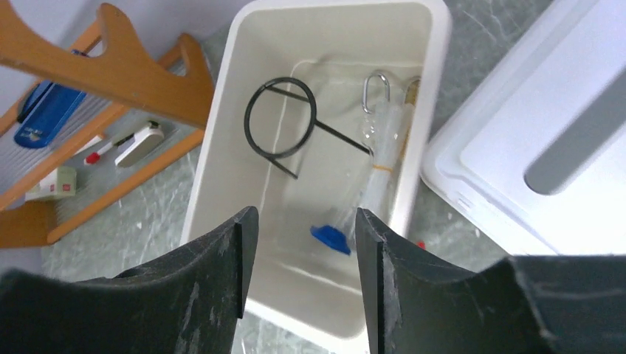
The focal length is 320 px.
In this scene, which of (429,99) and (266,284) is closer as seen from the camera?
(429,99)

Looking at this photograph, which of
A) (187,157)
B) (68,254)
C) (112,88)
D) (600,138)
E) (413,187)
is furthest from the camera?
(68,254)

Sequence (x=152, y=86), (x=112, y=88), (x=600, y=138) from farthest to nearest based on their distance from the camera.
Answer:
(x=152, y=86) → (x=112, y=88) → (x=600, y=138)

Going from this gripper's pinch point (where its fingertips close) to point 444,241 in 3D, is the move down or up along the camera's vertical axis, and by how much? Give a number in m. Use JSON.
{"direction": "down", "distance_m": 0.055}

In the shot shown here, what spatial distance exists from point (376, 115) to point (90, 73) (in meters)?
0.301

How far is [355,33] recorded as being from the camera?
32.2 centimetres

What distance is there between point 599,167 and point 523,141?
0.064 metres

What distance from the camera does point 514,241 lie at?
0.314m

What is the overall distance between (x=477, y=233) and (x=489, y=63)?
189 millimetres

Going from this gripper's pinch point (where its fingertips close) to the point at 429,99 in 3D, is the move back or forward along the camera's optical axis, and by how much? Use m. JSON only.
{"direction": "forward", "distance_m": 0.089}

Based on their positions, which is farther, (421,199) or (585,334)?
(421,199)

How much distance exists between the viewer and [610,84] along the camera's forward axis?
29.4cm

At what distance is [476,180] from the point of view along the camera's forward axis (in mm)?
334

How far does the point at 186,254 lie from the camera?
0.301 feet

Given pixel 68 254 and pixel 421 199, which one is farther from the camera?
pixel 68 254

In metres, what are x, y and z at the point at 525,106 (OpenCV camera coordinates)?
(0.210, -0.070, 0.322)

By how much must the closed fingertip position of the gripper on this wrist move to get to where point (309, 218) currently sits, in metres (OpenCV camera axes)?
(-0.006, 0.038, 0.275)

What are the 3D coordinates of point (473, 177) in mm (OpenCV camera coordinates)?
(163, 2, 335)

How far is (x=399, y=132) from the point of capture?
0.339 m

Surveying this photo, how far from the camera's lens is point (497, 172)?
1.070ft

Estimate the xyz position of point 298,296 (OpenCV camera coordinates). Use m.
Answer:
(-0.019, 0.114, 0.302)

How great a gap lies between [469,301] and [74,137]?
50.4cm

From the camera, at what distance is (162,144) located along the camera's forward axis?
21.86 inches

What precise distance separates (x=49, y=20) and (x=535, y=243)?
0.670 metres

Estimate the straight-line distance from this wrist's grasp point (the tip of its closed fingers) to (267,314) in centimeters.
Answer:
16.3

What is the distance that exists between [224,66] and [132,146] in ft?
1.003

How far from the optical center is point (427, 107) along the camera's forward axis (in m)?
0.238
